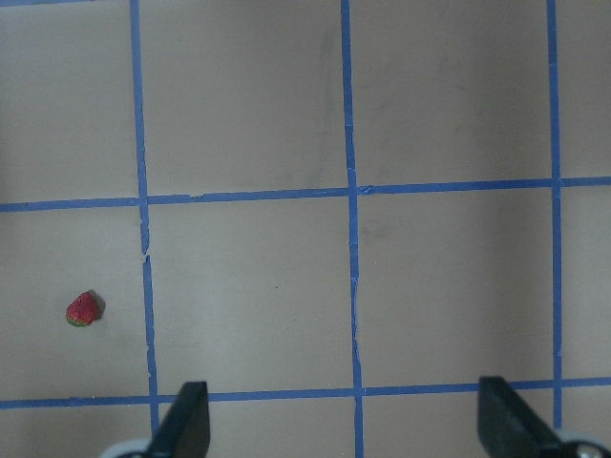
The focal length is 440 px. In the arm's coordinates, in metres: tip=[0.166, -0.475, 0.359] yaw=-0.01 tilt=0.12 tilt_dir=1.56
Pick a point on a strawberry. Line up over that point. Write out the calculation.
Strawberry: pixel (83, 310)
Where the gripper would land: (321, 284)
Gap right in the image ≈ -0.270 m
Gap up in the image ≈ -0.022 m
Image right, in the arm's axes = (cos(yaw), sin(yaw)) = (cos(-0.01), sin(-0.01)) = (1.000, -0.010)
Image up, in the arm's axes = (-sin(yaw), cos(yaw)) = (0.010, 1.000)
Move = gap right × image right + gap up × image up = -0.270 × (1.000, -0.010) + (-0.022) × (0.010, 1.000) = (-0.270, -0.019) m
New position = tip + move = (0.166, -0.475) + (-0.270, -0.019) = (-0.104, -0.494) m
Distance to move = √((-0.270)² + (-0.019)²) = 0.271 m
Lined up before the move (within 0.02 m)? 0.271 ≥ 0.02, so no
